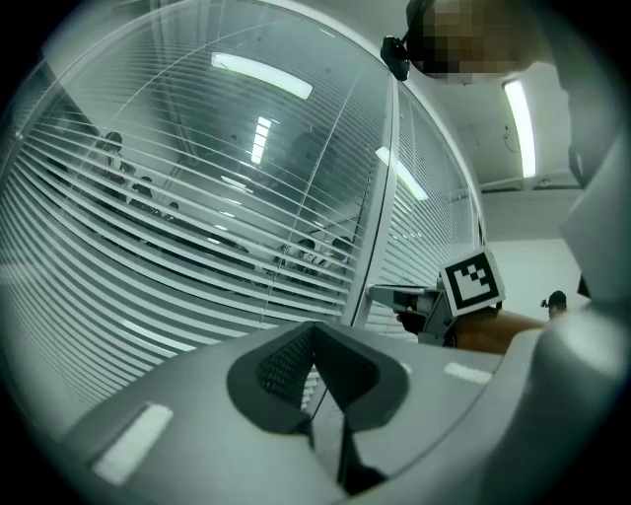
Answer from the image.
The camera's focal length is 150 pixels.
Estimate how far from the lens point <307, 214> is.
Somewhere near 10.1 in.

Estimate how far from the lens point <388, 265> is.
Somewhere near 13.8 in.

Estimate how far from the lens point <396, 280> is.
Somewhere near 14.5 in.

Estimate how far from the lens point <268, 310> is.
Somewhere near 8.6 in.

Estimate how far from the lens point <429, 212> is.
Somewhere near 18.8 in.

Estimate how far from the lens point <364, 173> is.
Somewhere near 12.6 in.

